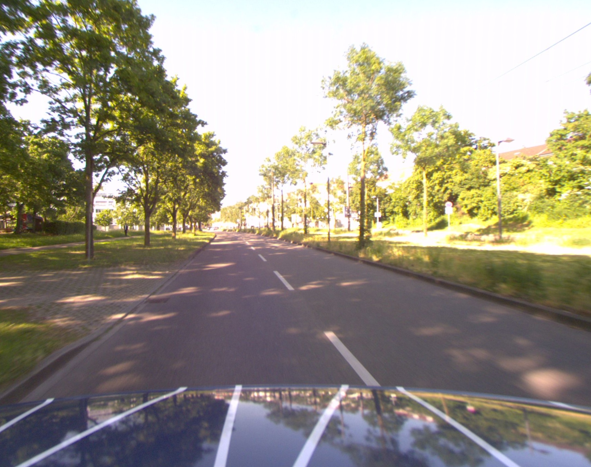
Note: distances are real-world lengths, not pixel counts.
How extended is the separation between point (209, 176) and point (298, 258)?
10.1 meters

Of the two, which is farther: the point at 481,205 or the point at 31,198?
the point at 481,205

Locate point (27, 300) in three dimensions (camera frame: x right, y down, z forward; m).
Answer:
(-6.22, 1.57, 6.29)

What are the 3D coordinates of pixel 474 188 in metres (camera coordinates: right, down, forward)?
(19.89, -5.26, 40.69)

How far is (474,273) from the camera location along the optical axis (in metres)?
7.77

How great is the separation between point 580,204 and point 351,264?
26230 millimetres

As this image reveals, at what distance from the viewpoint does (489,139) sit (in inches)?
1741

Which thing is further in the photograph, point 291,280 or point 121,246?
point 121,246

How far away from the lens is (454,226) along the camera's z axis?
137 feet

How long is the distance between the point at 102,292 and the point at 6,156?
549 inches

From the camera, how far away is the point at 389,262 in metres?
10.9

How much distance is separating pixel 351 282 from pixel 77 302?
6883mm

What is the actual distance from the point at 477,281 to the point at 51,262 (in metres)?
14.4

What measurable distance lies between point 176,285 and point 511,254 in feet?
42.3

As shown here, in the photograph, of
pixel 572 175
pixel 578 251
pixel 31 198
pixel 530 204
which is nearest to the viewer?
pixel 578 251

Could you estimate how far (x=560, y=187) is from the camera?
3181 centimetres

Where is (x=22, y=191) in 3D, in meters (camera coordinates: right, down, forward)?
(-19.50, -2.99, 19.20)

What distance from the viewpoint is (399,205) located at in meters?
57.9

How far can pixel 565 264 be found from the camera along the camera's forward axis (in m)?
11.6

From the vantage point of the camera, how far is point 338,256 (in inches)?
576

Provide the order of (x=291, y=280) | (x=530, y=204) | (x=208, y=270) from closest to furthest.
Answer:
(x=291, y=280) < (x=208, y=270) < (x=530, y=204)

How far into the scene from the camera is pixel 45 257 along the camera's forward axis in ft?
41.2

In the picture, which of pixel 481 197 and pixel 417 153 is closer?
pixel 417 153
